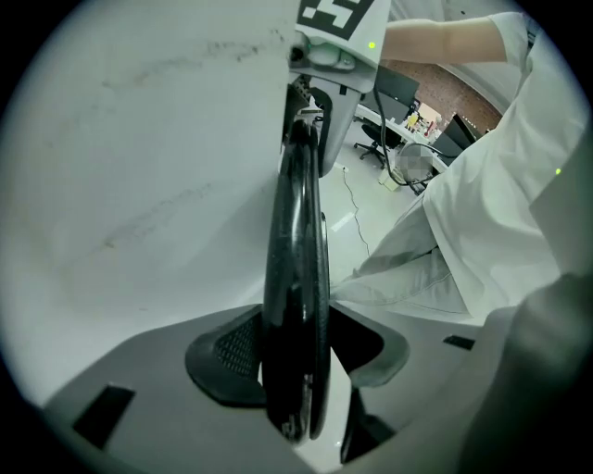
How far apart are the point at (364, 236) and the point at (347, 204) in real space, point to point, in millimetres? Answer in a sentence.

distance from the point at (364, 236) to the point at (347, 204) is roughly 412 mm

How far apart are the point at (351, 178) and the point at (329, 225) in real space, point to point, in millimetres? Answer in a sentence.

distance from the point at (351, 178) to the point at (329, 225) is roughly 899 mm

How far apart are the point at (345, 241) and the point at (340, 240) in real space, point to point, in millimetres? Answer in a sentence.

distance from the point at (345, 241) to the point at (340, 240) is roughly 49 mm

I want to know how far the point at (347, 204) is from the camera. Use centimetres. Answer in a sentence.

The z-distance from the camera to the point at (347, 204) is 149.6 cm.

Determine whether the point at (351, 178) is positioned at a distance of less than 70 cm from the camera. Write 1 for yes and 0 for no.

0

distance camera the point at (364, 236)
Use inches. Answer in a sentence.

From where the picture was taken, the point at (364, 236) is about 53.0 in away.

